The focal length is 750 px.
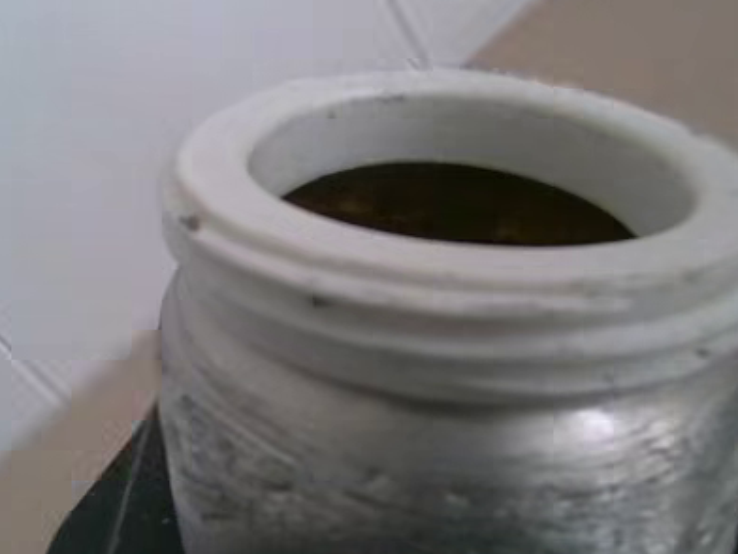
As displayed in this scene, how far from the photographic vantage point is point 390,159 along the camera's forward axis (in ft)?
0.221

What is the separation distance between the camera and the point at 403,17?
607 mm

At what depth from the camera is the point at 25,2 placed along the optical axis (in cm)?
48.5

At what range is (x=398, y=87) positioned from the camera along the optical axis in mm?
65

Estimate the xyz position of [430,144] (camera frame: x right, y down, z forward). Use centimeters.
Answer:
(0.5, -1.2, 6.7)

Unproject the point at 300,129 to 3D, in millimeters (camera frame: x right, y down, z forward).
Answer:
(-6, -12, 62)

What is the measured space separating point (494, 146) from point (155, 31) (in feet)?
1.683

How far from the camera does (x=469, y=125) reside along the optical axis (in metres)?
0.066

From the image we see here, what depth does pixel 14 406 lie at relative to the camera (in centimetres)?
53.2

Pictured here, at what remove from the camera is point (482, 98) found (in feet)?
0.215

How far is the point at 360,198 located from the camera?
0.068 meters

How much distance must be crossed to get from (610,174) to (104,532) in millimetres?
53

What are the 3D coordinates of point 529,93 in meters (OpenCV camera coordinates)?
(0.013, -0.015, 0.065)

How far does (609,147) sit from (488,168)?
1.0 cm

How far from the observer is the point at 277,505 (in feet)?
0.176
